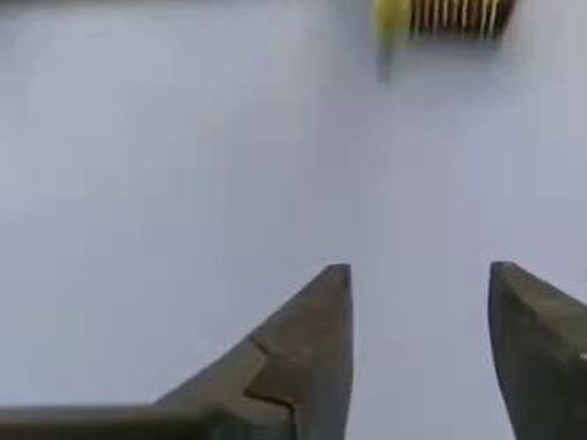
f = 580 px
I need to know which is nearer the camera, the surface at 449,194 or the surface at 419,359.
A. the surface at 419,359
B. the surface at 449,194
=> A. the surface at 419,359
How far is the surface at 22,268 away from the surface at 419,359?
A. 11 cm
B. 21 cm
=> B. 21 cm
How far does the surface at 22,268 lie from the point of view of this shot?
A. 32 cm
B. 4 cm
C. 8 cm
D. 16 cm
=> A. 32 cm
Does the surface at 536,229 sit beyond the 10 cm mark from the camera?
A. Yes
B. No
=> A. Yes
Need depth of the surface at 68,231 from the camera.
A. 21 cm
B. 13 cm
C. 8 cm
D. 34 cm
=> D. 34 cm
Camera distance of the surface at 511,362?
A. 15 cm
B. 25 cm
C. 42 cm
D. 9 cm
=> D. 9 cm
